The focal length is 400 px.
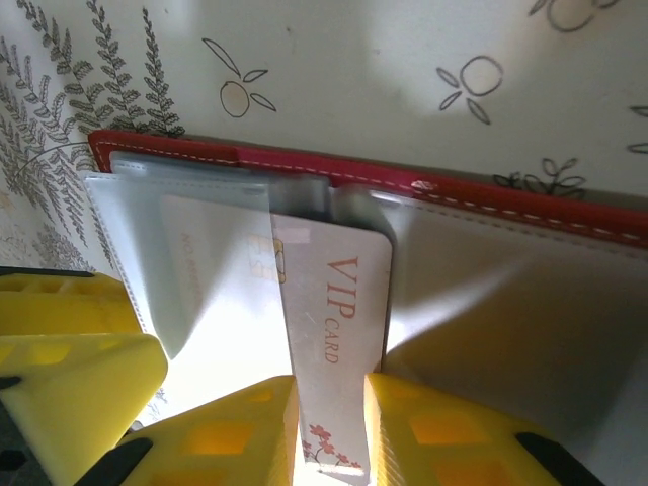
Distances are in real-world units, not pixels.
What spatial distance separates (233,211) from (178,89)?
34 millimetres

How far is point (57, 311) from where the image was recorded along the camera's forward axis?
0.442ft

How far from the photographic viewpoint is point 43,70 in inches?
4.99

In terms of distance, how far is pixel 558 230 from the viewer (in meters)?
0.060

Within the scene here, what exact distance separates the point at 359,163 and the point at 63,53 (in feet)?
0.336

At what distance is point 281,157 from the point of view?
8.5 centimetres

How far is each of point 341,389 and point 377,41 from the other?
3.15 inches

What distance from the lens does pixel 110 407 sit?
106mm

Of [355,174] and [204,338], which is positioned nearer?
[355,174]

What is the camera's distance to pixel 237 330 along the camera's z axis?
0.109 m

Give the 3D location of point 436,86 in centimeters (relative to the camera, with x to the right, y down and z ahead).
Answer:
(1.7, -2.5, 6.2)

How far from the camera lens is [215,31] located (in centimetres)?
8.1

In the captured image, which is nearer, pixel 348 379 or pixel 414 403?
pixel 414 403

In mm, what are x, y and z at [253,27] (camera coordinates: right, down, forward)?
(-14, -41, 76)

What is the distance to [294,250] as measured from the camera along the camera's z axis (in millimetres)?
86

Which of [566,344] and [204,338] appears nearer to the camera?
[566,344]

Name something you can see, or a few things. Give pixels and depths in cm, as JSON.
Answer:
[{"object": "white credit card", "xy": [339, 294], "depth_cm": 8.7}]

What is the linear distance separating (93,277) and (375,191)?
0.126m
